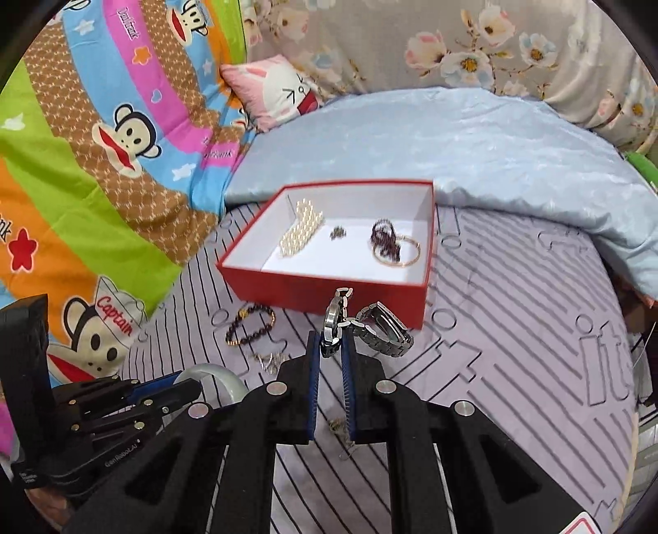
(1) From where the camera stands, is pixel <230, 79> or pixel <307, 479> closer?
Solution: Out of pixel <230, 79> and pixel <307, 479>, closest to the camera is pixel <307, 479>.
(2) In this image, is pixel <140, 184> over 30 cm away from the camera? Yes or no?
Solution: yes
(3) How far away from the viewer does pixel <423, 395> sit?
Solution: Relative to the camera, pixel <423, 395> sits at a depth of 19.2 cm.
(4) How far apart, point to point, are pixel <307, 479> and pixel <230, 79>?
Solution: The vector from pixel <307, 479> to pixel <230, 79> has a length of 112.5 cm.
(5) Can you see whether pixel <125, 314> or pixel <357, 448> is farther from the camera?
Solution: Of the two, pixel <125, 314> and pixel <357, 448>, the farther is pixel <125, 314>.
